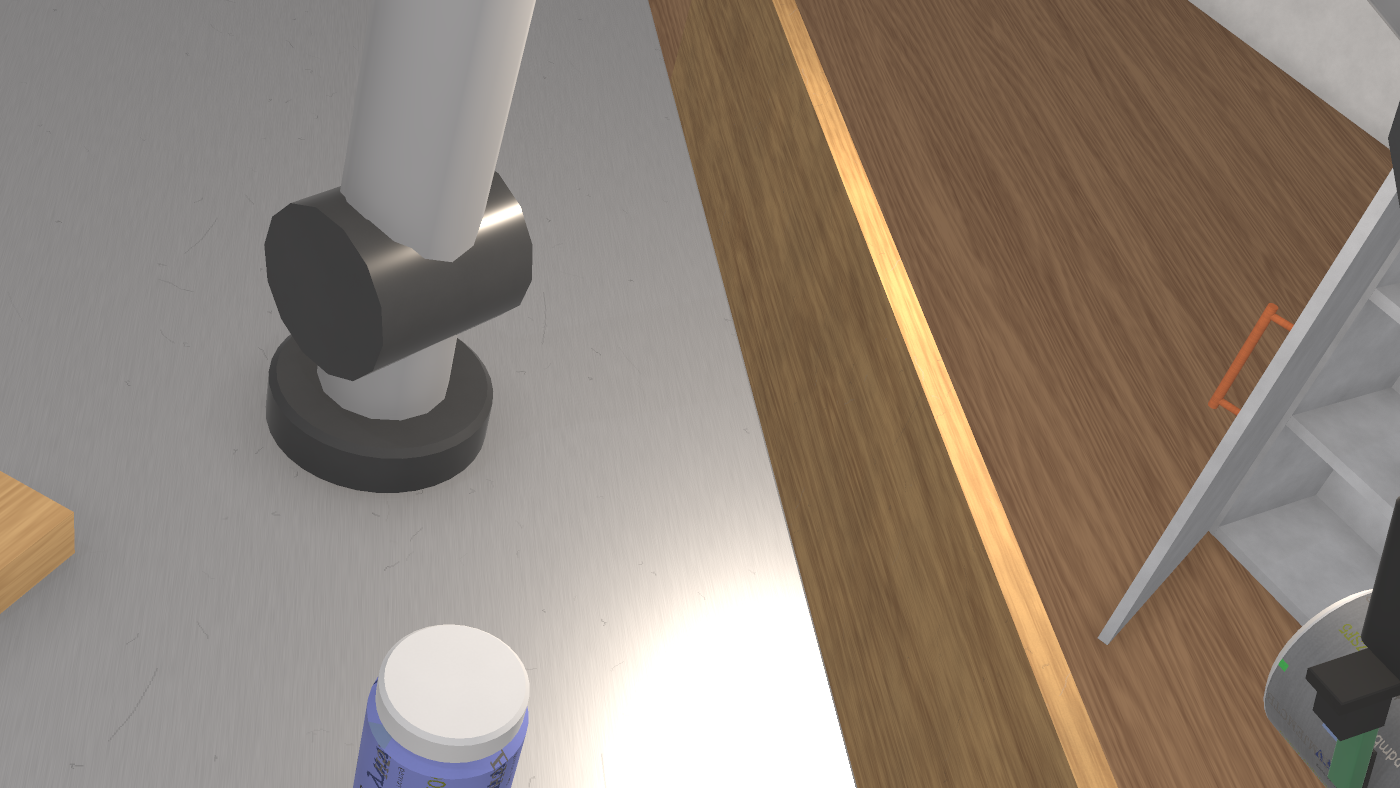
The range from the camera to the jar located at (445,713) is 593 millimetres.
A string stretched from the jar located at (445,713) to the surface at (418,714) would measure 10 millimetres.
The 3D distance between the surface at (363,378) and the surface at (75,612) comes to 190 millimetres.
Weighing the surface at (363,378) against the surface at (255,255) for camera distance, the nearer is the surface at (363,378).
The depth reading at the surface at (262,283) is 978 millimetres.
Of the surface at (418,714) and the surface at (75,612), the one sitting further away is the surface at (75,612).
